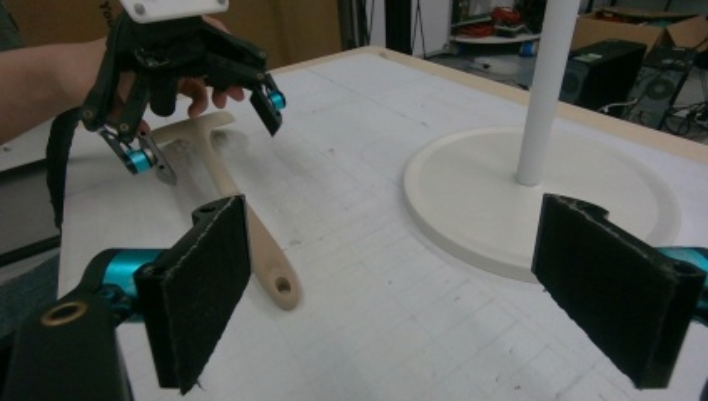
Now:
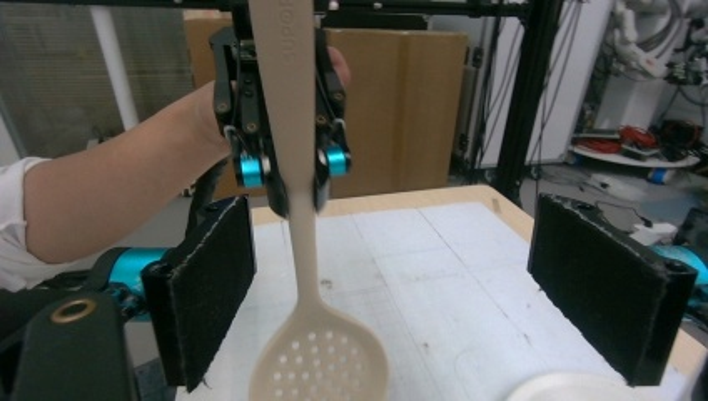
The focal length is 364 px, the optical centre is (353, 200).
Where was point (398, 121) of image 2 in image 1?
[280, 33]
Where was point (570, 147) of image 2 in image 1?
[451, 37]
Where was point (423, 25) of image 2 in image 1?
out of view
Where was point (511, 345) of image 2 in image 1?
[412, 132]
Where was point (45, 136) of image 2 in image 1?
out of view
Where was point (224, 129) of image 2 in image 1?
moved
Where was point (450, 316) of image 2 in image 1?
[352, 128]
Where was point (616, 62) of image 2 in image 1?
out of view
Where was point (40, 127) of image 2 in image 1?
out of view
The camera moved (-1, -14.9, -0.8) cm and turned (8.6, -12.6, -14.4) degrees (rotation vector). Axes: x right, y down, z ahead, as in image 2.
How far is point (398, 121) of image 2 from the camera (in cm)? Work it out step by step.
Same point in image 1: (280, 33)
Lens distortion: small
Without the rotation = (280, 33) rotated by (-8.6, 12.6, 14.4) degrees = (396, 94)
Parallax in y = 94 - 121 = -27 px
Pixels from centre = 94 - 200 = -106 px
Depth = (focal length * move down - pixels from centre * move ahead) / parallax = (364 * (-14.9) - (-106) * (-0.8)) / (-27) = (-5423.6 - 84.8) / (-27) = -5508.4 / (-27) = 204.0 cm
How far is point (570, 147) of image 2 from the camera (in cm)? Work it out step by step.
Same point in image 1: (451, 37)
Lens distortion: small
Without the rotation = (451, 37) rotated by (-8.6, 12.6, 14.4) degrees = (569, 126)
Parallax in y = 126 - 147 = -21 px
Pixels from centre = 126 - 200 = -74 px
Depth = (focal length * move down - pixels from centre * move ahead) / parallax = (364 * (-14.9) - (-74) * (-0.8)) / (-21) = (-5423.6 - 59.2) / (-21) = -5482.8 / (-21) = 261.1 cm
